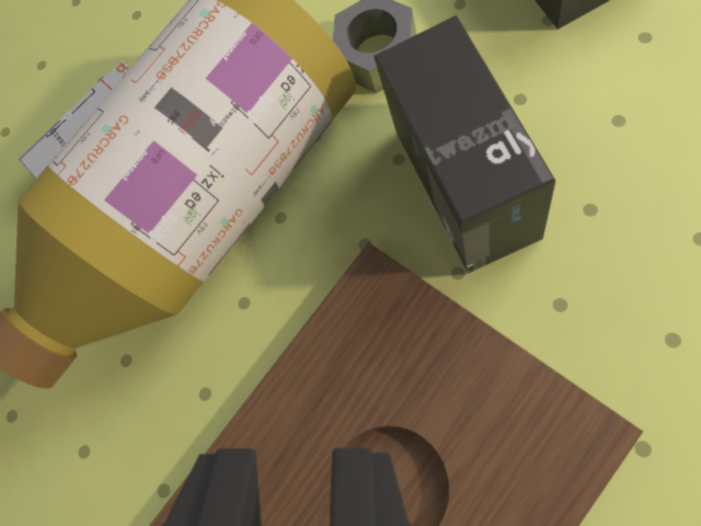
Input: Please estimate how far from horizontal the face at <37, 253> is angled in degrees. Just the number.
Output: 34
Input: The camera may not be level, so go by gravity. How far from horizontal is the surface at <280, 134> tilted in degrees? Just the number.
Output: 72
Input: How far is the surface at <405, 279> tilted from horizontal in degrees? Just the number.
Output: 0
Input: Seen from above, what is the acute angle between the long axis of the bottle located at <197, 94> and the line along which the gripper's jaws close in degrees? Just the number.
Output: 52
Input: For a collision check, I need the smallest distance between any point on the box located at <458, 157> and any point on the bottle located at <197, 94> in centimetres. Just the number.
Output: 1.3
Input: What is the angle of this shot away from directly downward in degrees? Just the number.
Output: 21
